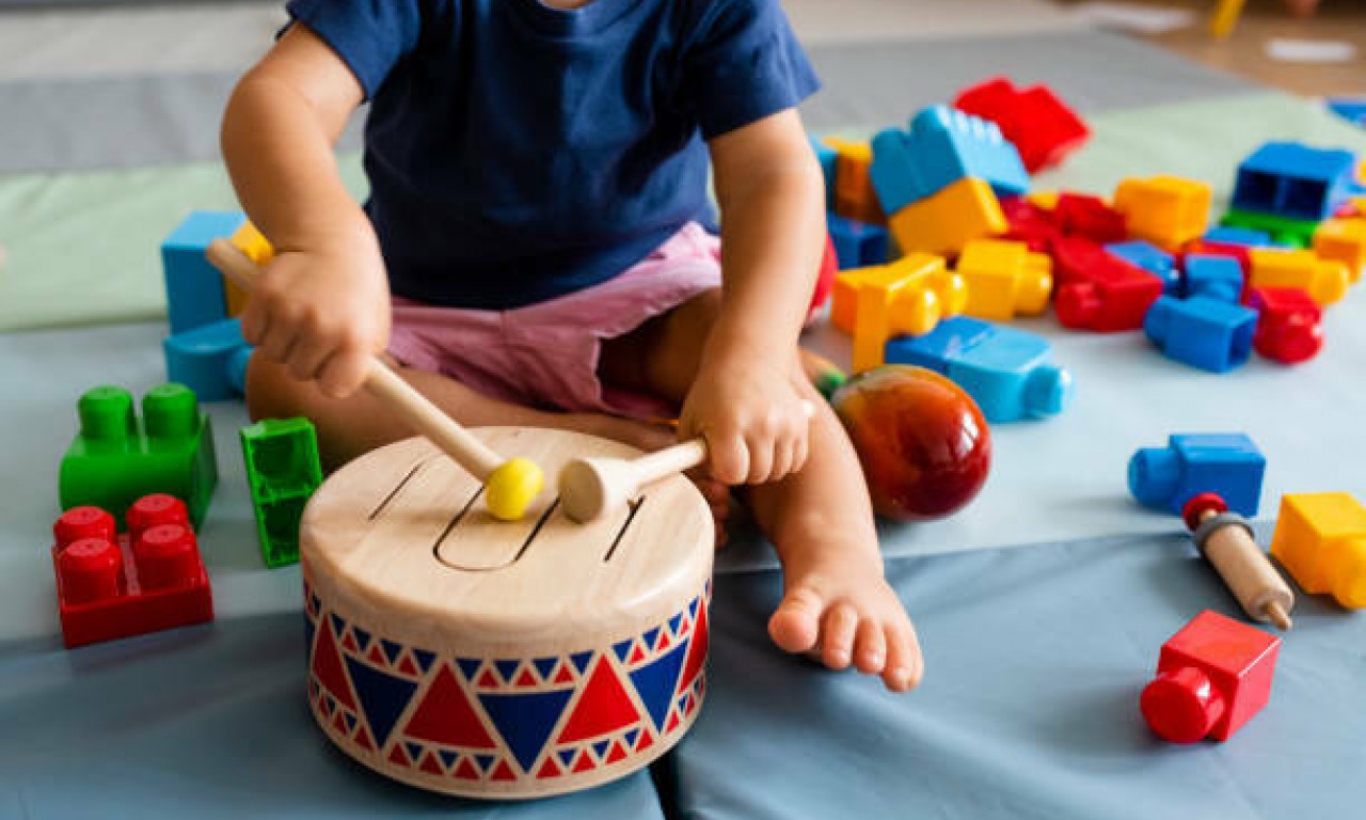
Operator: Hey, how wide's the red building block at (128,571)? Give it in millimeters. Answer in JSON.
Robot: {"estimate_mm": 62}
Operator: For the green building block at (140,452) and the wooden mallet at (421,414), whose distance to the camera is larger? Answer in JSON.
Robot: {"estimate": "green building block"}
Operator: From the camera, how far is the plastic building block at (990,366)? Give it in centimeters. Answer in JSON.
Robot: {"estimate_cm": 117.1}
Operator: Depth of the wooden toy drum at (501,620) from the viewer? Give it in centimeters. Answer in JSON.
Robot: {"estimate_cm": 81.6}
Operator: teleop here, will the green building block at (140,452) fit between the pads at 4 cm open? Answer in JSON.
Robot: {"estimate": false}
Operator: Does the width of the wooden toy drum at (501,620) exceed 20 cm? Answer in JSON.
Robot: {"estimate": false}
